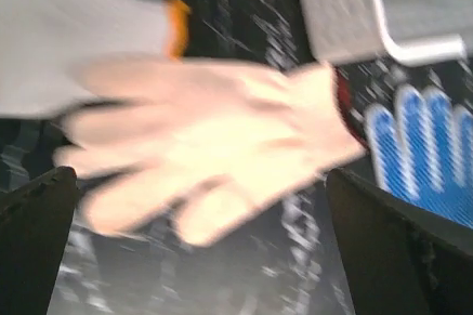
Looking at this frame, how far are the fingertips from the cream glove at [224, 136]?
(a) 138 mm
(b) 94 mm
(a)
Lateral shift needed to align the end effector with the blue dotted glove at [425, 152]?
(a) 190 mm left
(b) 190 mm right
(b)
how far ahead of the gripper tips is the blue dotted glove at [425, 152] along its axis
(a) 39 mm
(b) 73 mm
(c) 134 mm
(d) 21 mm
(c)
